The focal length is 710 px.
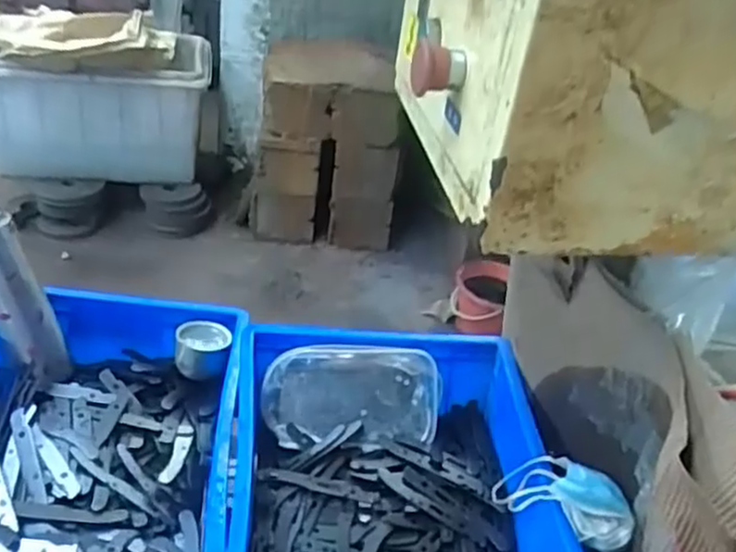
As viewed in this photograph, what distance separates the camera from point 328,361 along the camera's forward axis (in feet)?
2.63

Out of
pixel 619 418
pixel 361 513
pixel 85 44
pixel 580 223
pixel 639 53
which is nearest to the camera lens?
pixel 639 53

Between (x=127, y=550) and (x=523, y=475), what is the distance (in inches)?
14.49

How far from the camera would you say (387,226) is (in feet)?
7.58

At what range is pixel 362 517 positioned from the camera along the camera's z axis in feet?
2.32

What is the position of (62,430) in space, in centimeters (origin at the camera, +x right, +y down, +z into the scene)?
(-30.1, 15.2, 68.9)

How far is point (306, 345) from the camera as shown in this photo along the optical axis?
0.80m

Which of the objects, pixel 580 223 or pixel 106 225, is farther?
pixel 106 225

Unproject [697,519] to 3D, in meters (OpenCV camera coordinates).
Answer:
(0.207, 0.153, 0.461)

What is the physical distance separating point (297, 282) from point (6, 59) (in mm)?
1011

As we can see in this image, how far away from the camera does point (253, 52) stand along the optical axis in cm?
248.3

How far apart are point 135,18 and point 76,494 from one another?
4.958 feet

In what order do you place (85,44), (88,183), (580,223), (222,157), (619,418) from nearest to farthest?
(580,223) → (619,418) → (85,44) → (88,183) → (222,157)

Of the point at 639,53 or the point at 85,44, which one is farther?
the point at 85,44

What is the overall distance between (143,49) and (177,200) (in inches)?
19.53

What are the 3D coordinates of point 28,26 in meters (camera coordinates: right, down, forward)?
(-0.968, -0.712, 1.988)

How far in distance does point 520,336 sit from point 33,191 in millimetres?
1848

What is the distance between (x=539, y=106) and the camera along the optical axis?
1.405 feet

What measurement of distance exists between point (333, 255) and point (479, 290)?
0.47 metres

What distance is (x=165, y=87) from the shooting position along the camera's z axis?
6.637ft

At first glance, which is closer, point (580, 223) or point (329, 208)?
point (580, 223)

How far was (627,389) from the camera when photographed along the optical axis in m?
0.61

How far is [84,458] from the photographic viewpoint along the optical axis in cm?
66.7
